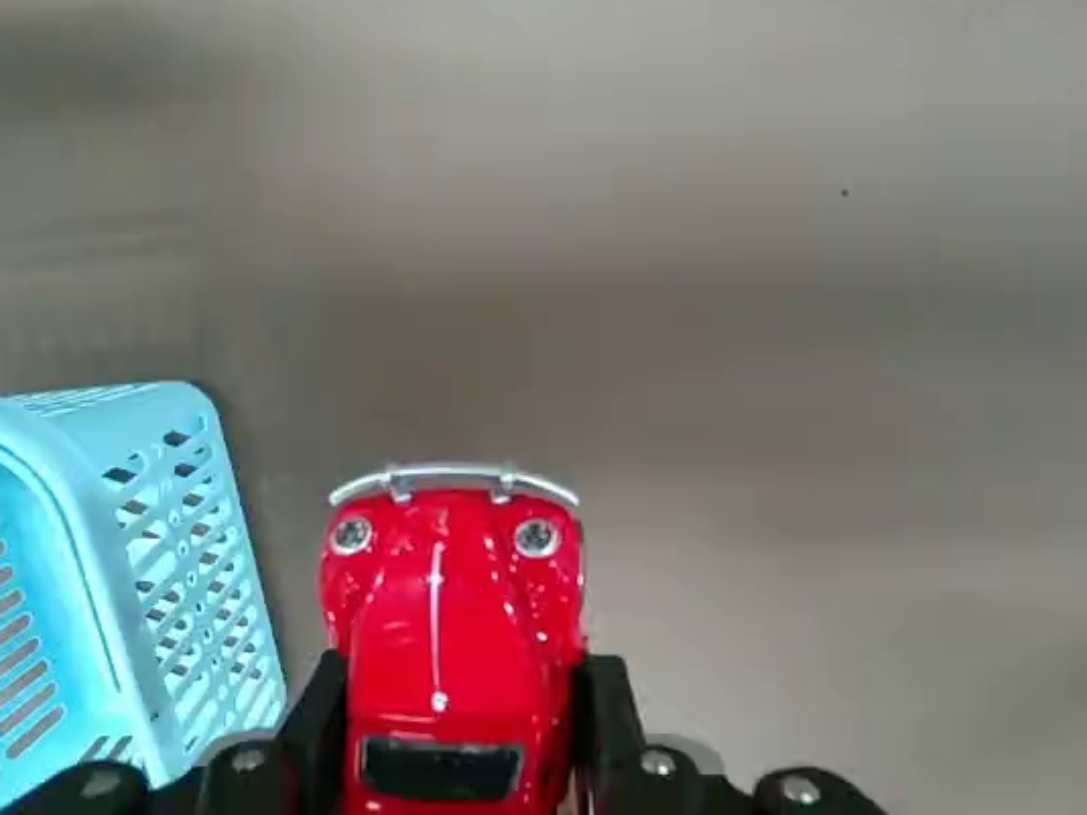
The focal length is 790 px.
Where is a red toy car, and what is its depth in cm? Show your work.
Location: (450, 578)
Edge pixels: (348, 691), (570, 685)
Apparent span = √((570 - 348)² + (691 - 685)²) = 222 px
True span ≈ 3.7 cm
Distance from the camera = focal length × true span / apparent span = 790 × 3.7 / 222 = 13.2 cm
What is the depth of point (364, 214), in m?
0.454
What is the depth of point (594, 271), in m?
0.448
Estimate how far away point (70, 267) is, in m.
0.488
